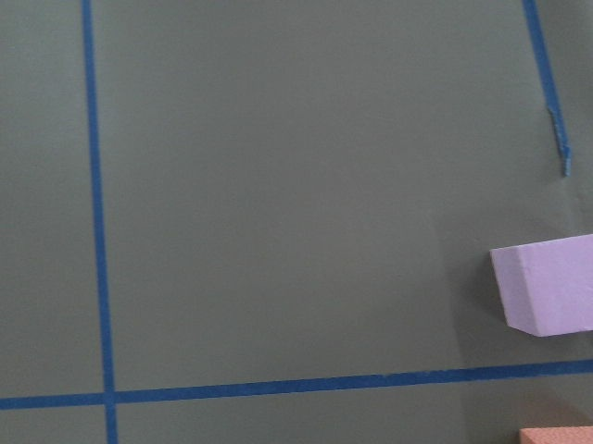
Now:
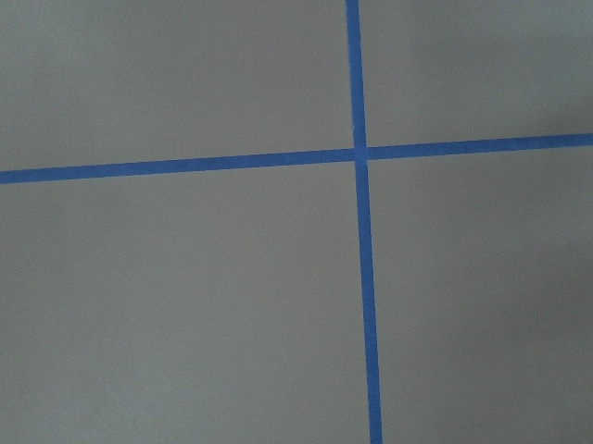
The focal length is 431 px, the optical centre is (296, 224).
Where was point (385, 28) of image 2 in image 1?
[132, 284]
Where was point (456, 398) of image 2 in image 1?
out of view
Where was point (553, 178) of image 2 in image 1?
[286, 423]
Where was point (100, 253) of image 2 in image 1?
out of view
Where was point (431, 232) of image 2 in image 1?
out of view
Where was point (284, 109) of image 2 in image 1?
[49, 357]
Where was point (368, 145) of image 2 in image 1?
[116, 390]
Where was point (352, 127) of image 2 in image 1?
[103, 373]
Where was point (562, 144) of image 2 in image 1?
[292, 389]
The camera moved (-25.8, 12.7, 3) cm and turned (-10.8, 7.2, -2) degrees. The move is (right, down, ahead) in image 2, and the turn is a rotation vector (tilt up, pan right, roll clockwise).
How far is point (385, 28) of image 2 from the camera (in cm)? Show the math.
In image 1: (132, 284)
Lens distortion: small
With the camera's turn undone = (132, 284) rotated by (10.8, -7.2, 2) degrees = (67, 196)
Shift in x = 67 - 385 = -318 px
Pixels from centre = 67 - 296 = -229 px
Depth = (focal length * move right - pixels from centre * move ahead) / shift = (431 * (-25.8) - (-229) * 3) / (-318) = (-11119.8 - (-687)) / (-318) = -10432.8 / (-318) = 32.8 cm
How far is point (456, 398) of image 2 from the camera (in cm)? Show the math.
In image 1: out of view, so can't triangulate
Depth by eye ~ 34.9 cm
